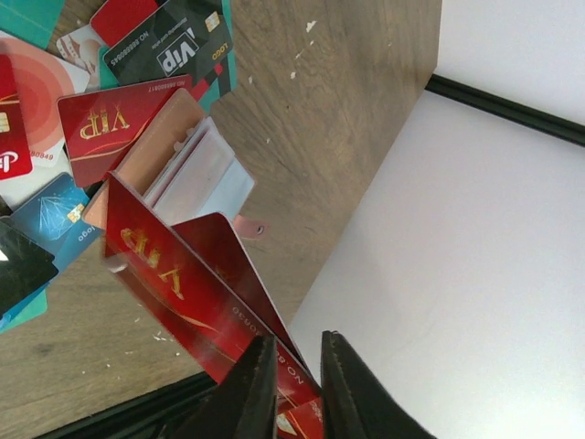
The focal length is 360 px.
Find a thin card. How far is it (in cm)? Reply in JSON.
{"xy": [186, 38], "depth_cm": 22.0}
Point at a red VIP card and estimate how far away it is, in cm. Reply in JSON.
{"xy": [102, 123], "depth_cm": 19.9}
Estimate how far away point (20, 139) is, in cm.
16.2
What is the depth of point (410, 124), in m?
0.850
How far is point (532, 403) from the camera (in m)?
0.680
